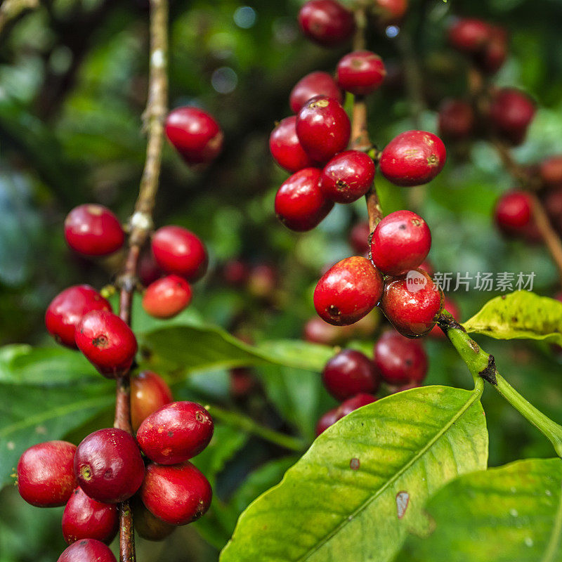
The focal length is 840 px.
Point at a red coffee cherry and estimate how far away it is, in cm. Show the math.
Pixel: (175, 433)
Endpoints: (140, 447), (211, 418)
Span in pixels = sqrt((211 - 140)^2 + (447 - 418)^2) = 77 px
Real span ≈ 1.5 cm
Depth = focal length * real span / span in pixels = 840 * 1.5 / 77 = 16.4 cm
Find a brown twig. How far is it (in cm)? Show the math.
Pixel: (361, 125)
Endpoints: (357, 9), (371, 230)
Span in pixels = sqrt((371 - 357)^2 + (230 - 9)^2) = 221 px
Real span ≈ 5.1 cm
Depth = focal length * real span / span in pixels = 840 * 5.1 / 221 = 19.4 cm
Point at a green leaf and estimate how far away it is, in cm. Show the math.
Pixel: (223, 350)
Endpoints: (143, 346), (330, 356)
Span in pixels = sqrt((330 - 143)^2 + (356 - 346)^2) = 187 px
Real span ≈ 5.0 cm
Depth = focal length * real span / span in pixels = 840 * 5.0 / 187 = 22.5 cm
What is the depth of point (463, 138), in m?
0.295
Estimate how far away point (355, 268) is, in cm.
16.6
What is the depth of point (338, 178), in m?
0.172
